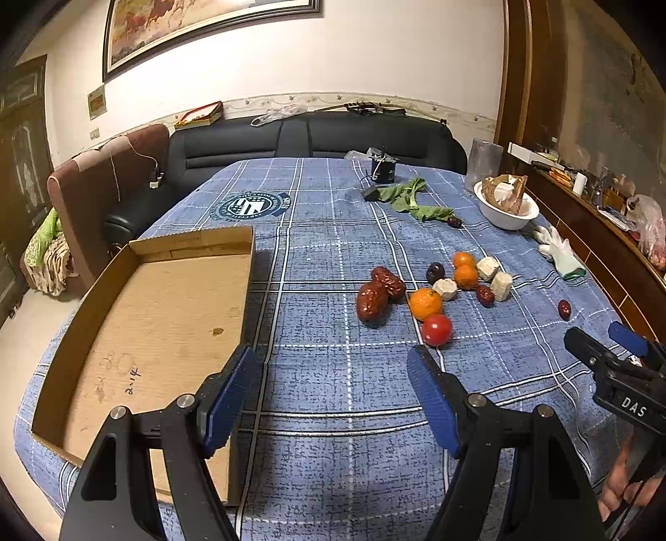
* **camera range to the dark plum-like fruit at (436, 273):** 28.5 cm
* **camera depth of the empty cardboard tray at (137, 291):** 25.8 cm
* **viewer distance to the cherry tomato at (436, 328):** 21.3 cm
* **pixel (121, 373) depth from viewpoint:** 16.9 cm
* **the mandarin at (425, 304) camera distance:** 23.7 cm
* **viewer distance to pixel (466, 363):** 20.9 cm
